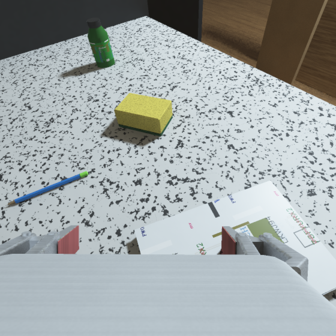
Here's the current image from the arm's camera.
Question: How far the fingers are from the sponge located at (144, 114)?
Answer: about 0.265 m

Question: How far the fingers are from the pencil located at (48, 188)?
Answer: about 0.248 m

